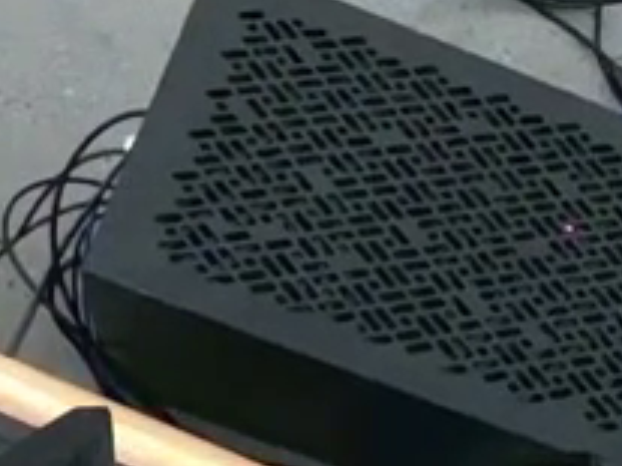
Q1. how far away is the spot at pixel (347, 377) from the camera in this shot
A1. 62.2 cm

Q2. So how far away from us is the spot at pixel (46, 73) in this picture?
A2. 125.5 cm

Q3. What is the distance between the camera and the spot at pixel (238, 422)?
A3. 77.5 cm

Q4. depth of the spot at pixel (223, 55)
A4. 65.6 cm

